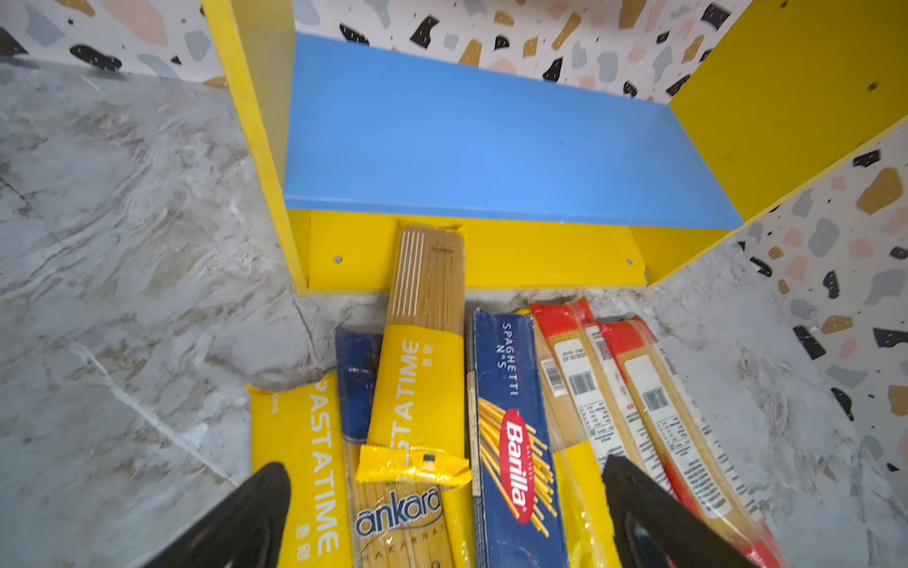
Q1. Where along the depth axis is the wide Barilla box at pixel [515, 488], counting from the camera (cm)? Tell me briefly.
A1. 27.2cm from the camera.

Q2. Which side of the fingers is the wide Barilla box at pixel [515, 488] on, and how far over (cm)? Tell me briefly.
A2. Just about 6.0cm to the right.

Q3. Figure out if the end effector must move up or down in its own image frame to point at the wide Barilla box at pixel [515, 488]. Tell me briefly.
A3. Looks like down.

